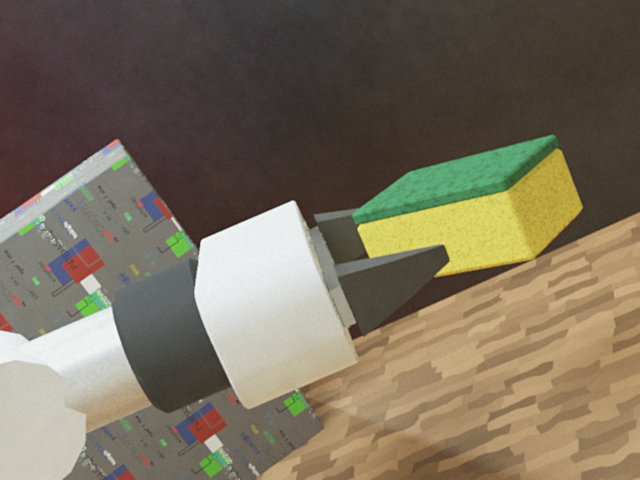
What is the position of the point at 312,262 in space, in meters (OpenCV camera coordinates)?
(-0.003, 0.009, 0.485)

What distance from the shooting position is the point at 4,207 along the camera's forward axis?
3.493ft

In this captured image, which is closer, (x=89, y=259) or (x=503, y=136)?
(x=89, y=259)

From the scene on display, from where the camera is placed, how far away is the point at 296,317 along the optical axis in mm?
483

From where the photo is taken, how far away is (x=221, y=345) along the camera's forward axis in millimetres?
483

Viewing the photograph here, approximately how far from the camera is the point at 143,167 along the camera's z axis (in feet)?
3.360

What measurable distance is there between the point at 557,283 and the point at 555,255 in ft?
0.116

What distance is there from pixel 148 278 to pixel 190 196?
490mm

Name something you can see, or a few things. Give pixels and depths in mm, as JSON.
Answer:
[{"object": "sponge", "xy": [476, 207], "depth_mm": 514}]

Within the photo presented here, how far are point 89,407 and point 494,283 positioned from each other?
318 millimetres

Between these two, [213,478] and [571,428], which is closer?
[571,428]

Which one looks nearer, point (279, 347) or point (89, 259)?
point (279, 347)

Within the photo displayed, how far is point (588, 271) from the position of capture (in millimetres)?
707

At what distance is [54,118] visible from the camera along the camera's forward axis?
101.4 cm

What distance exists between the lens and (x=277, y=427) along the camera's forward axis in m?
0.720

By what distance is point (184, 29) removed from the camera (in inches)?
37.72

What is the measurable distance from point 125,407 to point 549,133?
52.2 centimetres

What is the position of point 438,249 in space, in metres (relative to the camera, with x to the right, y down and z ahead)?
(0.050, 0.004, 0.499)
